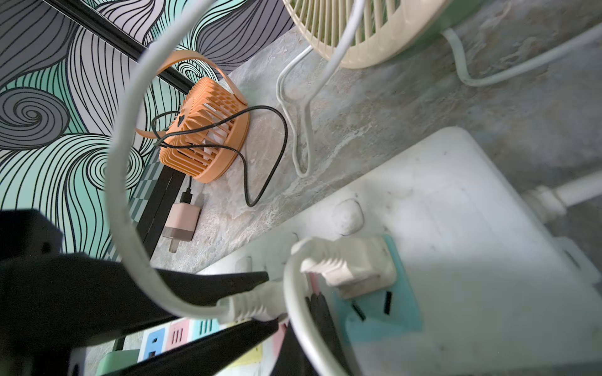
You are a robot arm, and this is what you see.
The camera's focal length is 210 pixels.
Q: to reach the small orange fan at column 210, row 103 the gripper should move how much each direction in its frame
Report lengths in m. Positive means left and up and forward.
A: +0.124, +0.055, +0.218
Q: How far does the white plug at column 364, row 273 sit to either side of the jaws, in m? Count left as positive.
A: -0.023
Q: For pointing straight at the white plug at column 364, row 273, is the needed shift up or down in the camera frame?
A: up
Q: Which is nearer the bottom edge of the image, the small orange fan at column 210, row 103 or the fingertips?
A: the fingertips
